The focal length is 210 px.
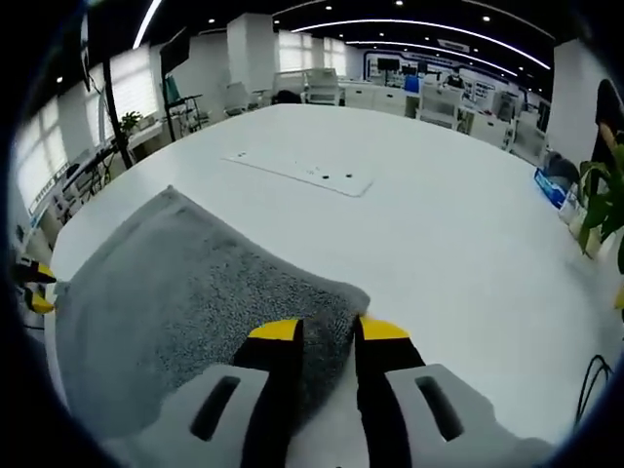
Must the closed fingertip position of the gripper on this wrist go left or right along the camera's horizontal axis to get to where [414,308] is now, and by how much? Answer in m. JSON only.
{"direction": "right", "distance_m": 0.059}

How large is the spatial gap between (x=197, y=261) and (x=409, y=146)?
0.433 m

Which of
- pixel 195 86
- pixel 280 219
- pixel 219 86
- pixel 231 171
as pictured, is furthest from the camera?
pixel 219 86

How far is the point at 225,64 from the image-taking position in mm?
3264

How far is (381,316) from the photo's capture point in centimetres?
13.7

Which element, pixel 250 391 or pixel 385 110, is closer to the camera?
pixel 250 391

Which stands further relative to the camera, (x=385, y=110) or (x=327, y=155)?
(x=385, y=110)

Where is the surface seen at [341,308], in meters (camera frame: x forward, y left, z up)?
(0.126, -0.012, -0.053)

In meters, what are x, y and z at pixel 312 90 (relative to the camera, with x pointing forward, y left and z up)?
(2.299, 0.140, 1.817)

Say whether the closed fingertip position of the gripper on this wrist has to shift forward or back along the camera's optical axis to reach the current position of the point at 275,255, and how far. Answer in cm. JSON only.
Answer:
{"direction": "forward", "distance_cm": 4.6}

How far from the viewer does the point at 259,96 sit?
2874 millimetres

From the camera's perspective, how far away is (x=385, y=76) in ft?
13.834

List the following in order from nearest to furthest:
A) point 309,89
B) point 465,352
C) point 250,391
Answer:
1. point 250,391
2. point 465,352
3. point 309,89

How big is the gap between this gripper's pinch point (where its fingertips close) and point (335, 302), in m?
0.006

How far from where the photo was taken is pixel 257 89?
3344 millimetres

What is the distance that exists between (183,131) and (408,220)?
238.5 cm

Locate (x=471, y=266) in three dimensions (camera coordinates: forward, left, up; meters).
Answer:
(0.162, -0.146, -0.039)

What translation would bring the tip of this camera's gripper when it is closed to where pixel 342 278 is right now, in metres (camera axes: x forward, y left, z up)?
(0.037, -0.005, 0.013)

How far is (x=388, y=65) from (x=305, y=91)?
139.47 inches

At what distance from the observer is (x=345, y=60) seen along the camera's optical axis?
489.6 cm

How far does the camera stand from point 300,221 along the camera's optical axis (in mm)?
218

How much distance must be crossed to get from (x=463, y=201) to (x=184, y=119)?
240.2 cm

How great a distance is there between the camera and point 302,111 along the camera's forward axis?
2.284 ft

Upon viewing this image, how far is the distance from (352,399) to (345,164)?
30.9 cm

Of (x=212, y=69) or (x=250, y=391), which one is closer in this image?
(x=250, y=391)

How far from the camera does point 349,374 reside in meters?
0.106

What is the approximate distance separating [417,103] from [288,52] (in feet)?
13.284
